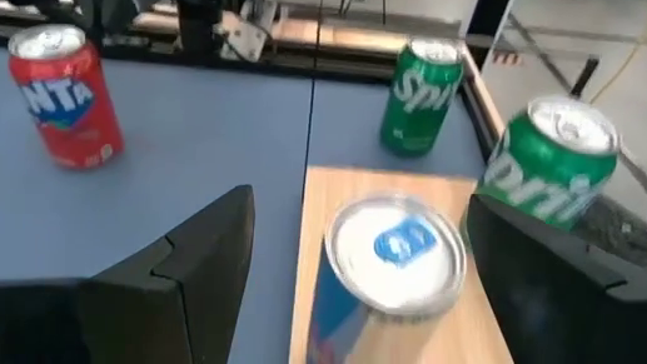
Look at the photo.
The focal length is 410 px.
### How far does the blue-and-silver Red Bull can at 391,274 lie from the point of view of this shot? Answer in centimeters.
13.9 centimeters

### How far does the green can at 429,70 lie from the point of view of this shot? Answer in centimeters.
37.8 centimeters

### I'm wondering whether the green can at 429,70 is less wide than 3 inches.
yes

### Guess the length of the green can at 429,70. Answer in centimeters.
12.3 centimeters

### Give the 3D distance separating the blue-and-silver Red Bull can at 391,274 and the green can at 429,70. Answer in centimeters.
27.3 centimeters

